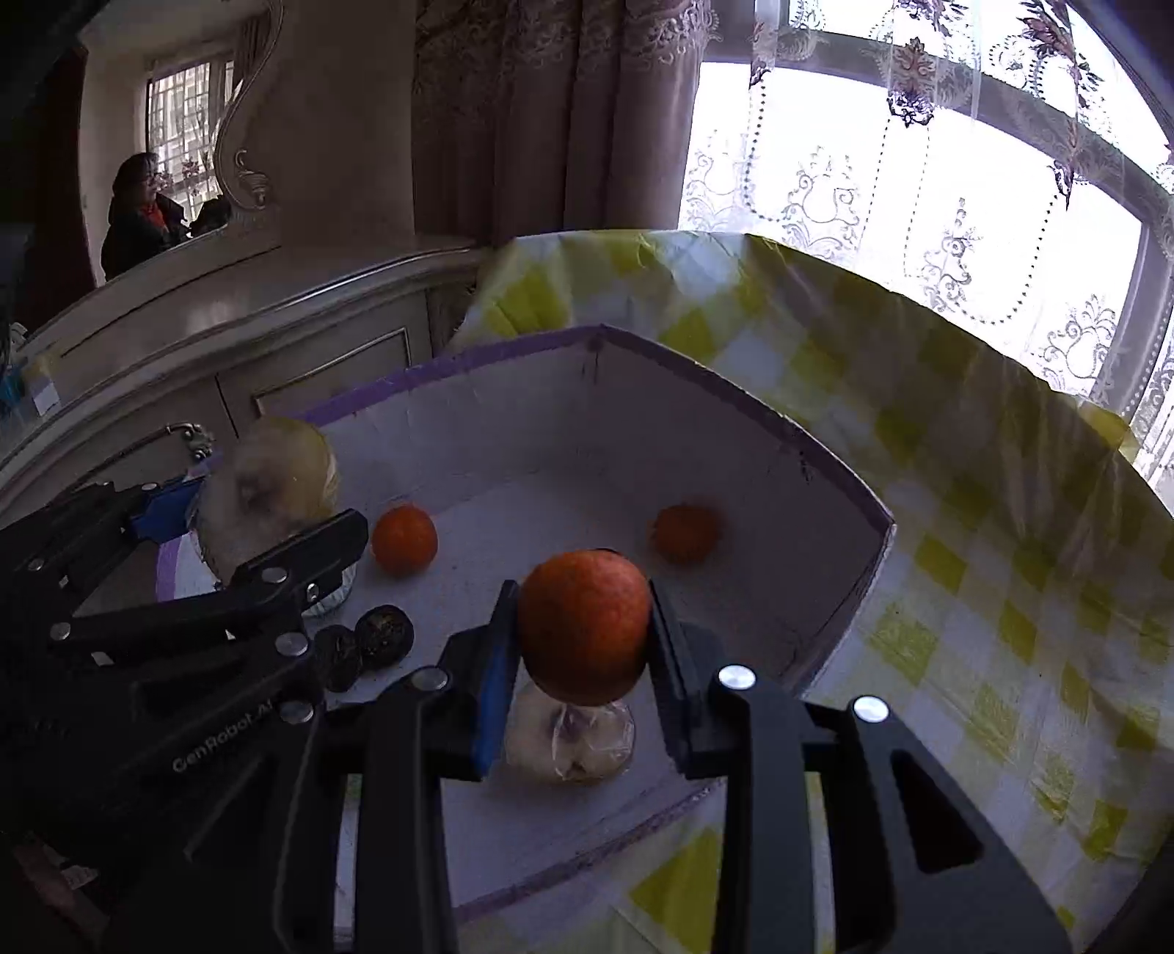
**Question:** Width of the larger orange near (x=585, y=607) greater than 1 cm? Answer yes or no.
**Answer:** yes

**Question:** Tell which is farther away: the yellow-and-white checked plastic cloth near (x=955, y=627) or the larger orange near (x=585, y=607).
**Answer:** the yellow-and-white checked plastic cloth

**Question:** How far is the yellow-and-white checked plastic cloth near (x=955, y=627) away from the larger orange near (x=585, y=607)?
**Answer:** 357 mm

